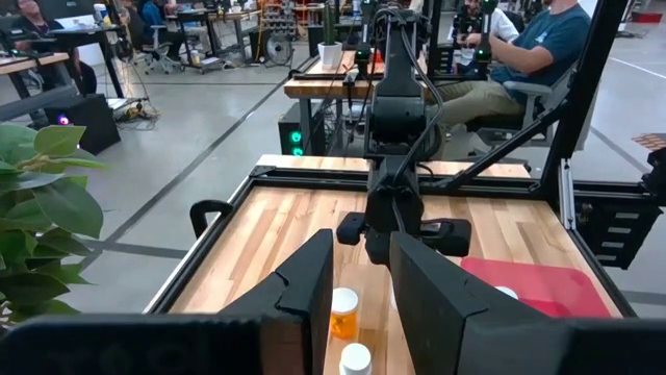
<question>How far back is the person located at (532, 52) relative to the white cap located at (354, 358), as seen by the camera, in cm? Digits only.</question>
<answer>137</answer>
<question>Tell me the distance from the camera to the orange bottle located at (344, 311). Measure in cm. Digits only.</question>
<answer>47</answer>
<question>Distance from camera to point (189, 255): does it exceed 30 cm?</question>
<answer>yep</answer>
<question>Say the depth of point (331, 343). Measure in cm. Digits only.</question>
<answer>50</answer>
<question>How distant is the person located at (532, 52) from the orange bottle located at (344, 311), in cm? Digits only.</question>
<answer>189</answer>
